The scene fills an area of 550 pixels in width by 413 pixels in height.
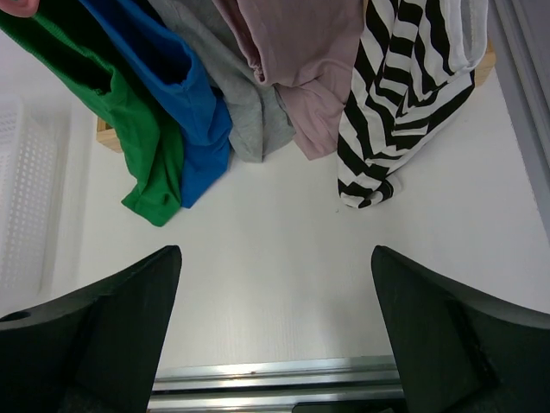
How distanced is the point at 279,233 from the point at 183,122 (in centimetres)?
19.3

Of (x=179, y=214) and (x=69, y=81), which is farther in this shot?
(x=179, y=214)

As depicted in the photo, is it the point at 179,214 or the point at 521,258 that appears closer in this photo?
the point at 521,258

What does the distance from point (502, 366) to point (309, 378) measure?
15.87 inches

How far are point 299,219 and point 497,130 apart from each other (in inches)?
11.33

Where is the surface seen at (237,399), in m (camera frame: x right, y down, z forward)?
(-0.048, 0.250, 0.433)

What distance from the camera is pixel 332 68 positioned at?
43.8 centimetres

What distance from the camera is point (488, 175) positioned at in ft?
1.408

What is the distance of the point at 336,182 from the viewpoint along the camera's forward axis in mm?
473

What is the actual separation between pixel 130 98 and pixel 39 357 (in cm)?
30.4

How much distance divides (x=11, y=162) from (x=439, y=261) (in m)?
0.603

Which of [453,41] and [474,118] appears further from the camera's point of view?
[474,118]

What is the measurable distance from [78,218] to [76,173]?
0.083 meters

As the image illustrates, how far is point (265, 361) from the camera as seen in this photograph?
438mm

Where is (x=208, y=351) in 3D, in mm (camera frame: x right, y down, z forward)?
(-91, 197, 458)

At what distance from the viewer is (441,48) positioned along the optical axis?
0.211 metres

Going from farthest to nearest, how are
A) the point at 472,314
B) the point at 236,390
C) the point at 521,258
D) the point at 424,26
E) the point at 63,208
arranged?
the point at 63,208 → the point at 236,390 → the point at 521,258 → the point at 424,26 → the point at 472,314

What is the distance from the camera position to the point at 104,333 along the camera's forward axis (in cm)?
8.6

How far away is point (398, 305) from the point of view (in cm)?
11.8

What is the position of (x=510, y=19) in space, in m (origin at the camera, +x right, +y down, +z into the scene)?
(0.335, -0.266, 0.475)

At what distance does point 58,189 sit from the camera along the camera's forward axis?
1.922 feet

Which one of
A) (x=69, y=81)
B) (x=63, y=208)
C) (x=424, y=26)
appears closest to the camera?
(x=424, y=26)

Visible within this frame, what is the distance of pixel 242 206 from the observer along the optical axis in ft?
1.634
